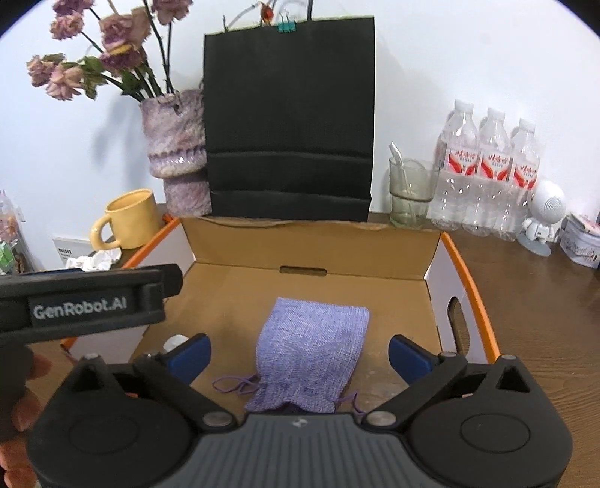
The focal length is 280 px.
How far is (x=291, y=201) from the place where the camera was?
0.418m

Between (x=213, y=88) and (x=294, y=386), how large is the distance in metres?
0.406

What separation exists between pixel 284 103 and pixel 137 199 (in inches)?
12.71

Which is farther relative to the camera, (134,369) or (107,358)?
(107,358)

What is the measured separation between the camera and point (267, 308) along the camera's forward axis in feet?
1.008

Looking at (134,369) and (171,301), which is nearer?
(134,369)

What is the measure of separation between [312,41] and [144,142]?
18.41 inches

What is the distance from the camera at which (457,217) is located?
437mm

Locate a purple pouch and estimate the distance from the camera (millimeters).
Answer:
(311, 353), 232 millimeters

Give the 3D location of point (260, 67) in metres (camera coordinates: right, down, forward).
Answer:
(-0.058, -0.287, 0.314)

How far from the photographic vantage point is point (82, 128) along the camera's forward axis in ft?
1.772

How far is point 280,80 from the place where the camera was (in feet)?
1.052

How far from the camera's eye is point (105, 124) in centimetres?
52.5

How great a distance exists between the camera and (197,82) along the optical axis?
433mm

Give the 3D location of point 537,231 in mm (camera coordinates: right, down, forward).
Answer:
(447, -74, 383)

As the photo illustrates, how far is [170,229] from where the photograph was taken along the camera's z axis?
1.054 ft

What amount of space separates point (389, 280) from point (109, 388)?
12.72 inches

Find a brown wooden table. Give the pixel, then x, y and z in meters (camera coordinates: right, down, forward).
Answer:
(525, 300), at (0.312, 0.042, 0.293)

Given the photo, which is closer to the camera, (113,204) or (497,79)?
(497,79)
